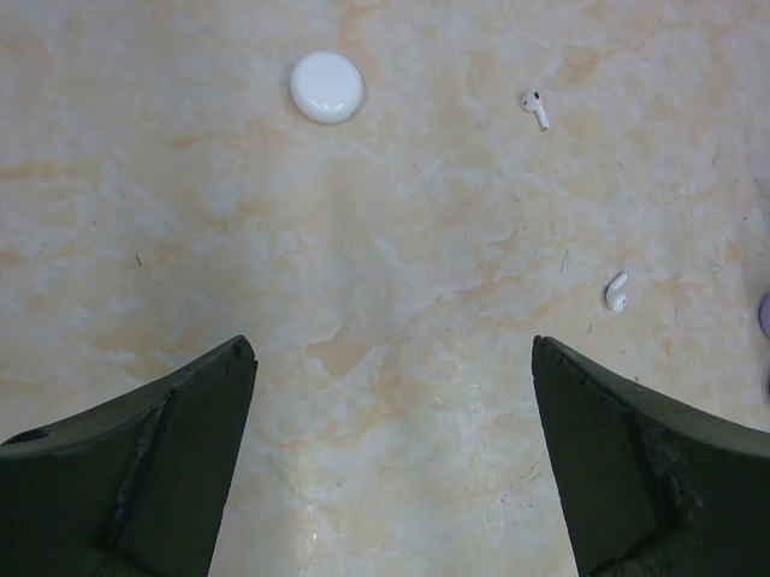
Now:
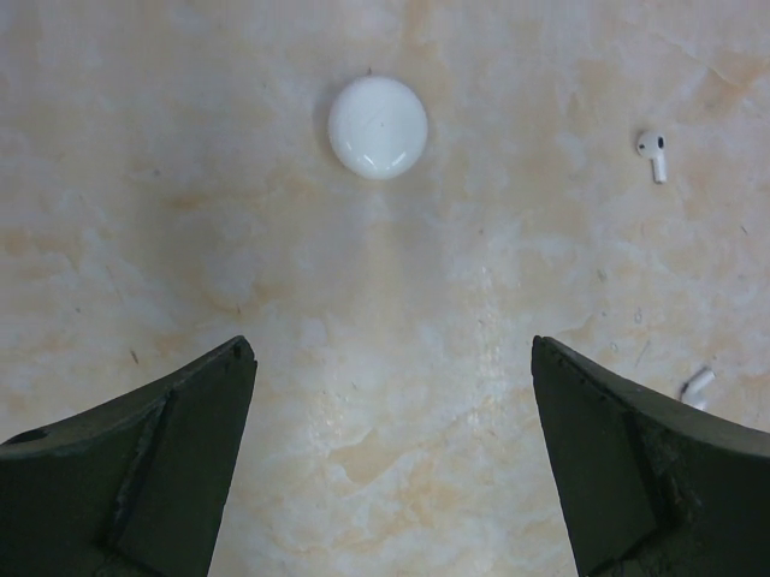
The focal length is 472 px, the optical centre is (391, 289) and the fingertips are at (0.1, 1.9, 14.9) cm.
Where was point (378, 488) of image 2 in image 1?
[353, 381]
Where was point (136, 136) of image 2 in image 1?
[148, 98]
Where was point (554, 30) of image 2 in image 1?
[447, 32]
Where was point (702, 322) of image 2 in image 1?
[607, 236]
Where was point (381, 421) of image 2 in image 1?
[350, 318]
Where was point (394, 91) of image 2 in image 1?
[336, 59]
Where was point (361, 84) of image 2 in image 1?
[312, 55]
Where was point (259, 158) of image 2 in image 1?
[239, 112]
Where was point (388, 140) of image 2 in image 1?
[334, 90]
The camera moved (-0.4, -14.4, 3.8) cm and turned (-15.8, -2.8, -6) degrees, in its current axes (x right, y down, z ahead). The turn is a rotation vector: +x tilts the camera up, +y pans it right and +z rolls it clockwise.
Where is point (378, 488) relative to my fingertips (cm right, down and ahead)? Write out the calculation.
Same point in image 1: (353, 381)
Lens distortion: small
With the camera's turn undone = (353, 381) rotated by (15.8, 2.8, 6) degrees = (374, 247)
Disparity in y = 247 - 488 = -241 px
Pixels from centre = 247 - 289 = -42 px
Depth = (focal length * move down - pixels from centre * move ahead) / disparity = (472 * (-14.4) - (-42) * 3.8) / (-241) = (-6796.8 - (-159.6)) / (-241) = -6637.2 / (-241) = 27.5 cm
Right of the camera: about -0.8 cm
Down from the camera: about 11.8 cm
From the fingertips = (right, down, depth) - fingertips = (-0.8, 11.8, 27.5) - (0.1, 1.9, 14.9) = (-0.9, 9.9, 12.6) cm
Between the fingers? no
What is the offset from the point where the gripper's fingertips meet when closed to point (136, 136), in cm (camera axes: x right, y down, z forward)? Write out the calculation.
Same point in image 1: (148, 98)
Lens distortion: small
With the camera's turn undone = (148, 98) rotated by (15.8, 2.8, 6) degrees = (168, -99)
Disparity in y = -99 - 136 = -235 px
Pixels from centre = -99 - 289 = -388 px
Depth = (focal length * move down - pixels from centre * move ahead) / disparity = (472 * (-14.4) - (-388) * 3.8) / (-235) = (-6796.8 - (-1474.4)) / (-235) = -5322.4 / (-235) = 22.6 cm
Right of the camera: about -12.3 cm
Down from the camera: about -7.5 cm
From the fingertips = (right, down, depth) - fingertips = (-12.3, -7.5, 22.6) - (0.1, 1.9, 14.9) = (-12.4, -9.4, 7.7) cm
Between the fingers? no
